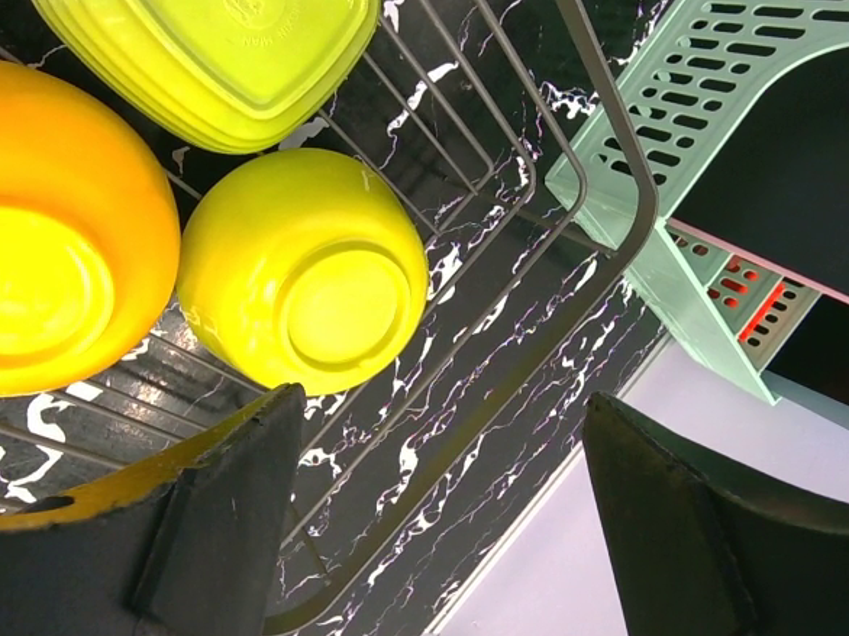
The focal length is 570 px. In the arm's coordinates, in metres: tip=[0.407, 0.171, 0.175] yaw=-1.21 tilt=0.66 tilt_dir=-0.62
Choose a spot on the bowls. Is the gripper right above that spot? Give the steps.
Bowls: pixel (303, 271)
Spot straight below the gripper: (314, 280)
Offset right in the image ≈ -0.003 m
Offset up in the image ≈ 0.004 m
Image right, in the arm's axes = (cos(yaw), sin(yaw)) = (cos(-1.21), sin(-1.21)) = (0.353, -0.936)
Image up, in the arm's axes = (-sin(yaw), cos(yaw)) = (0.936, 0.353)
Move = offset right × image right + offset up × image up = -0.003 × (0.353, -0.936) + 0.004 × (0.936, 0.353) = (0.003, 0.004) m
Target = tip + move = (0.407, 0.171) + (0.003, 0.004) = (0.410, 0.175) m
Length of the move = √(0.003² + 0.004²) = 0.005 m
Lined up (within 0.02 m)? 0.005 < 0.02, so yes
